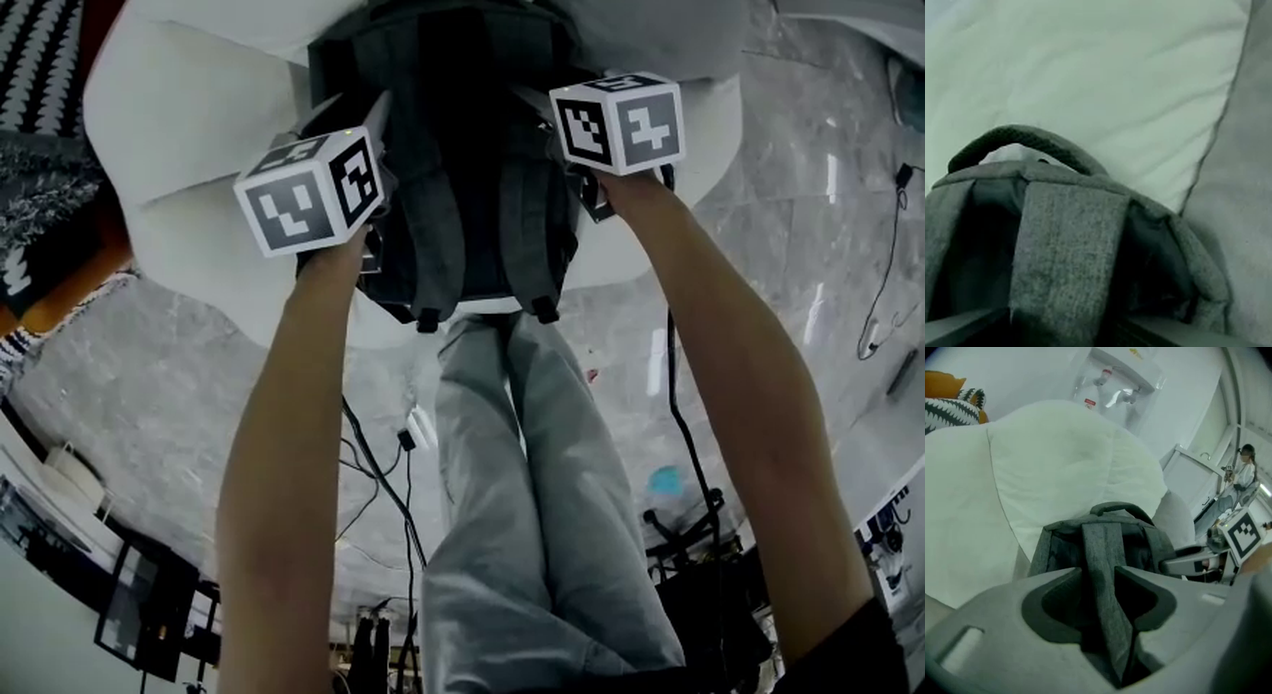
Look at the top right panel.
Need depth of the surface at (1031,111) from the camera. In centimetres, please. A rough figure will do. 18
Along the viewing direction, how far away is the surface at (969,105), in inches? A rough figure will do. 8
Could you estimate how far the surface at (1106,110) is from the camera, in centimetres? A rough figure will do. 15
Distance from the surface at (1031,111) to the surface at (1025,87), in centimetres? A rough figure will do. 2
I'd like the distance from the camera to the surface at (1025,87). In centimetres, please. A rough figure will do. 18
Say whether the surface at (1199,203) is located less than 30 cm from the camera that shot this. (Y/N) Y.
